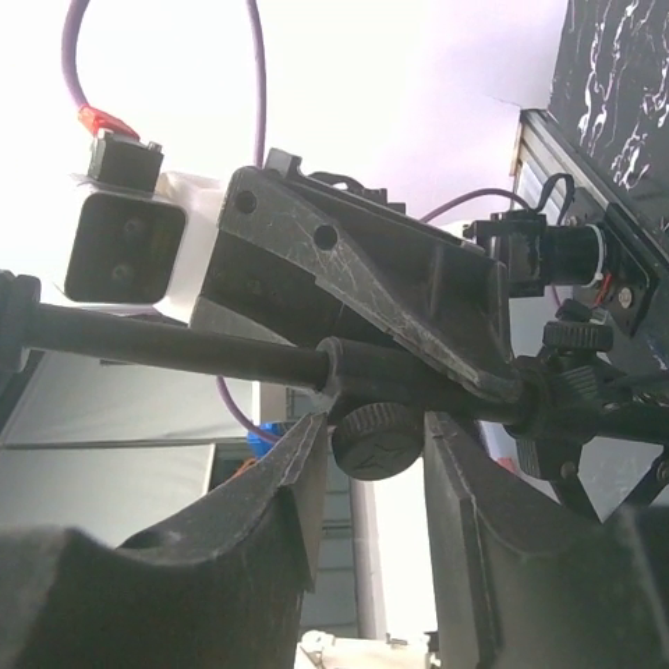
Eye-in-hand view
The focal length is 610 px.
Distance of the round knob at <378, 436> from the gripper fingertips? 8mm
